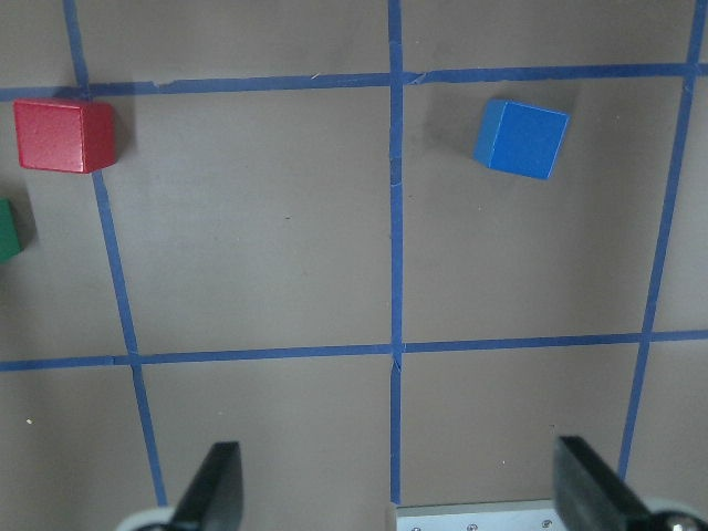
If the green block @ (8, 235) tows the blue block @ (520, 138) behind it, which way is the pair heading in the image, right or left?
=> Left
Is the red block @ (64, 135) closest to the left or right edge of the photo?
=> Left
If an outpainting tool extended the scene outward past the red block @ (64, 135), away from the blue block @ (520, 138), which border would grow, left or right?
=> Left
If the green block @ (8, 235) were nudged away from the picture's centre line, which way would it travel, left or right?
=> Left
